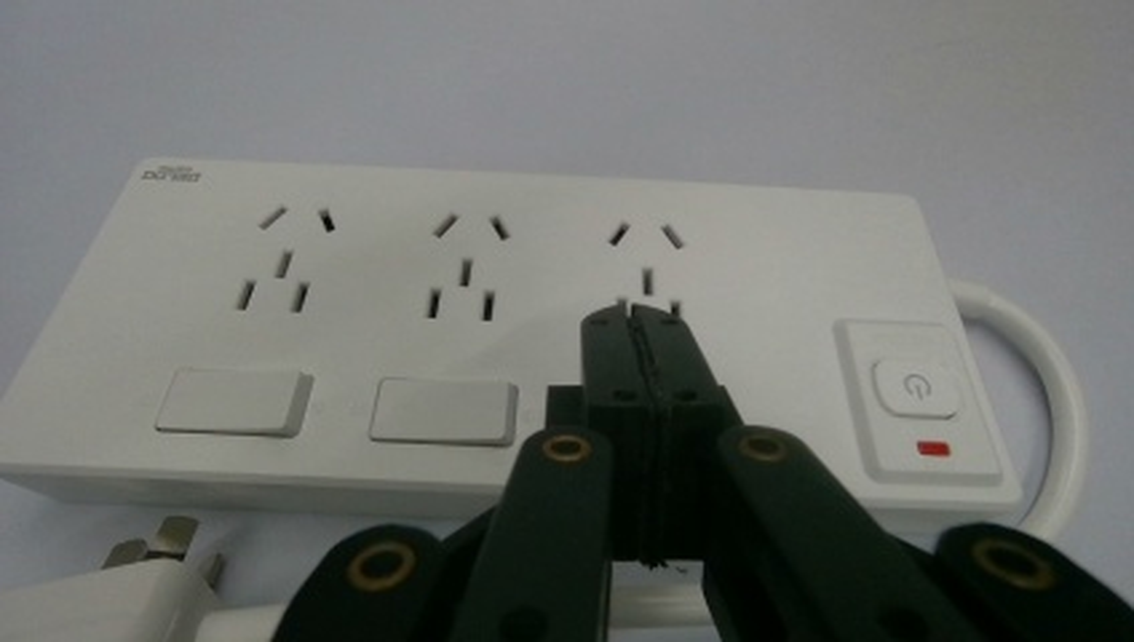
[request] Depth reading at the power strip?
a. 0.075 m
b. 0.130 m
[reply] b
[request] need distance the power strip at (306, 349) to the power button at (916, 383)
a. 0.137 m
b. 0.077 m
[reply] a
[request] How long is it, the power button at (916, 383)?
[reply] 0.018 m
[request] Along the viewing direction, how far away is the power button at (916, 383)?
a. 0.181 m
b. 0.129 m
[reply] b
